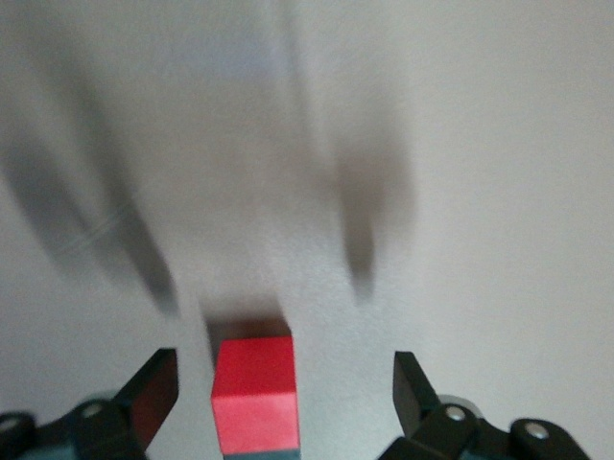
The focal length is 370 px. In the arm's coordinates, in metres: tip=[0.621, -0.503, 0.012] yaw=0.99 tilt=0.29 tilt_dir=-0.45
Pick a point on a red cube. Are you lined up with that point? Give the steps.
Red cube: pixel (254, 404)
Where the gripper would land: (286, 374)
Gap right in the picture ≈ -0.011 m
Gap up in the picture ≈ 0.005 m (measured parallel to the ground, though from here the point appears below the landing spot)
Picture right, in the arm's axes = (cos(yaw), sin(yaw)) = (cos(0.99), sin(0.99)) = (0.549, 0.836)
Picture up, in the arm's axes = (-sin(yaw), cos(yaw)) = (-0.836, 0.549)
Move = gap right * picture right + gap up * picture up = -0.011 * (0.549, 0.836) + 0.005 * (-0.836, 0.549) = (-0.010, -0.006) m
Goal = tip + move = (0.621, -0.503) + (-0.010, -0.006) = (0.611, -0.509) m
Distance to move = sqrt((-0.010)^2 + (-0.006)^2) = 0.012 m
Lined up (within 0.02 m)? 0.012 < 0.02, so yes
